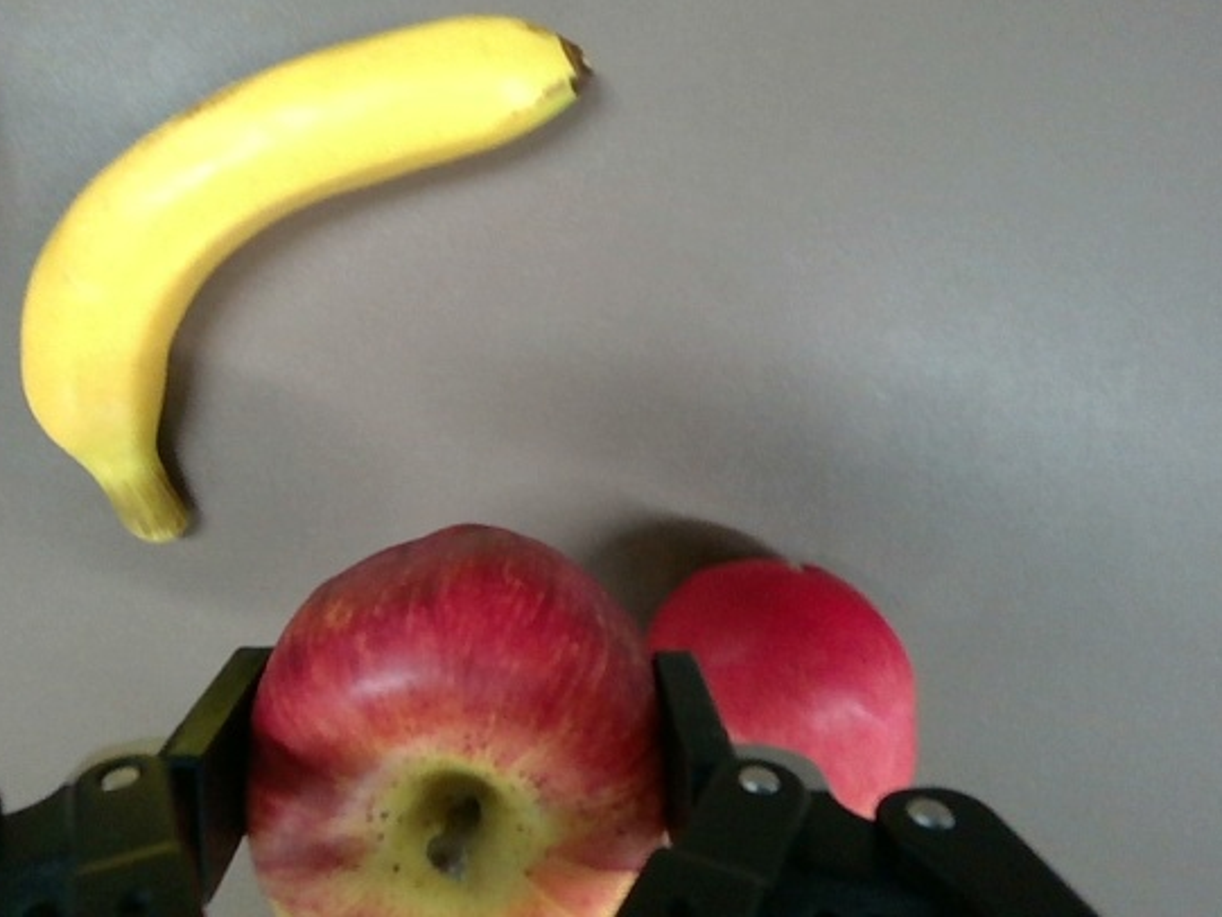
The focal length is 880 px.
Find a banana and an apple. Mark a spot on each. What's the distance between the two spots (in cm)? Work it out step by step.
Banana: pixel (346, 116), depth ≈ 22.4 cm
Apple: pixel (457, 746), depth ≈ 12.5 cm
Gap across the image ≈ 12.6 cm
Depth gap = 22.4 - 12.5 = 9.9 cm
Total distance = sqrt(gap across the image^2 + depth gap^2) = sqrt(12.6^2 + 9.9^2) = 16.0 cm
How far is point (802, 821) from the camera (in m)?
0.105
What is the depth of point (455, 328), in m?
0.269
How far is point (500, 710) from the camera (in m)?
0.125
